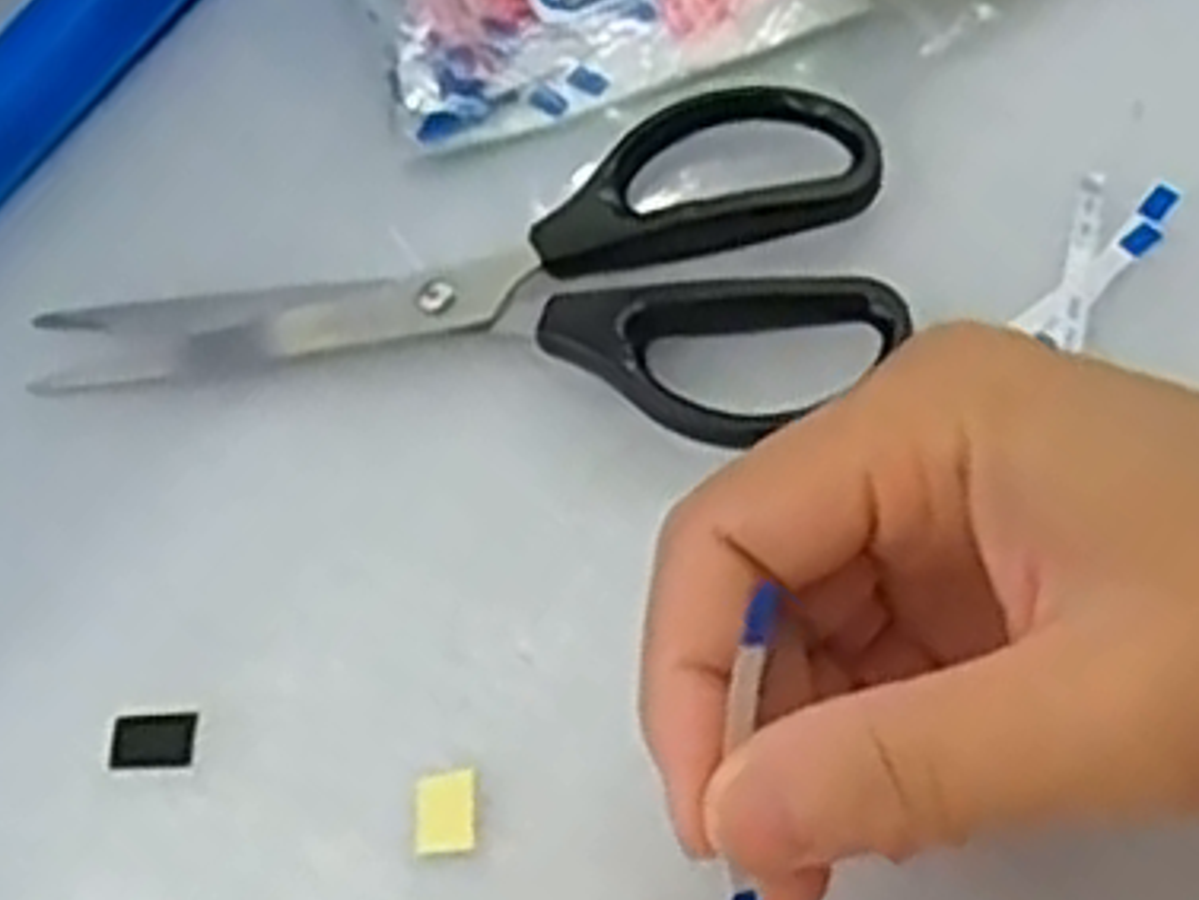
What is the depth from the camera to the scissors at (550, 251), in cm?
34.2
